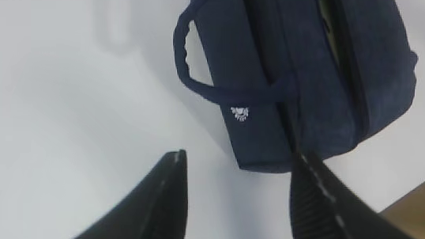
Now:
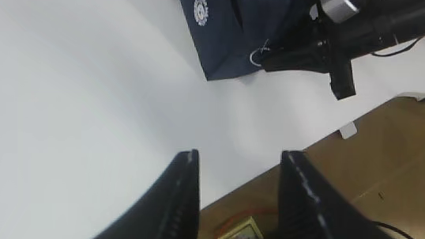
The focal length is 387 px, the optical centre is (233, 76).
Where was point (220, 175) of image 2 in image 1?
out of view
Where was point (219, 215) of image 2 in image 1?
hidden
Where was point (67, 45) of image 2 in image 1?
[68, 155]
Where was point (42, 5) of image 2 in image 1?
[38, 107]
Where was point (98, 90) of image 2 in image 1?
[103, 208]
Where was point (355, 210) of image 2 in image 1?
on the gripper
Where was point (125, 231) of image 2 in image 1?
on the gripper
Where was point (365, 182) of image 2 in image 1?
hidden
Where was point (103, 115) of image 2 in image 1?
hidden
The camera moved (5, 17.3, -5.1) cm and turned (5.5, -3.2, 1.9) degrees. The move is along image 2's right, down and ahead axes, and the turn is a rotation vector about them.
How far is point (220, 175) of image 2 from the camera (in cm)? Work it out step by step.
Same point in image 1: out of view, so can't triangulate
Depth by eye: about 46.6 cm
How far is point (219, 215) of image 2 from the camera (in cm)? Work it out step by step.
Same point in image 1: hidden, so can't triangulate
Depth by eye: about 127.6 cm
